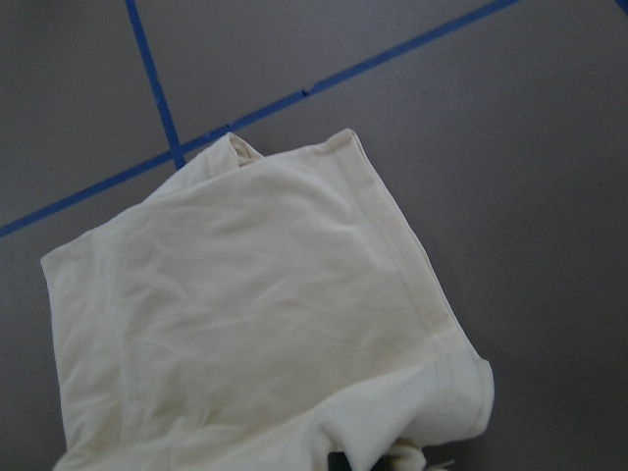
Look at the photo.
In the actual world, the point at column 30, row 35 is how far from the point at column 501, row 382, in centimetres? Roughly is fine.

57 cm

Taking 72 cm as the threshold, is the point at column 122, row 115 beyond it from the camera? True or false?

false

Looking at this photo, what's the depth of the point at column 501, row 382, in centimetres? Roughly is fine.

30 cm

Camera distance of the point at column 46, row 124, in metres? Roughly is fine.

0.45 m

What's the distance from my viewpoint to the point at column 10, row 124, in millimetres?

461 mm

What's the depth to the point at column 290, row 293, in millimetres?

344 mm

